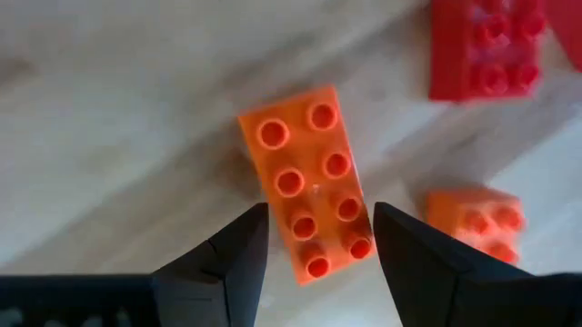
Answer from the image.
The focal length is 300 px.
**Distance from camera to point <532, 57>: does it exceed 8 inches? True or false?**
False.

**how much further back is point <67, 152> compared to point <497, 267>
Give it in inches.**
About 1.3 inches.

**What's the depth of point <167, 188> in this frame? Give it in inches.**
About 4.1 inches.

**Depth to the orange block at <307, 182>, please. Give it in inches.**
About 3.8 inches.

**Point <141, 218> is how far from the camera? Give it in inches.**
About 4.1 inches.

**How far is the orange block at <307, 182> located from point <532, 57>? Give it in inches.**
About 3.7 inches.

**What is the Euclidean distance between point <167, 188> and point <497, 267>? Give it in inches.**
About 3.9 inches.

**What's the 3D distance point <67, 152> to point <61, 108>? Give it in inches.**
About 0.5 inches.

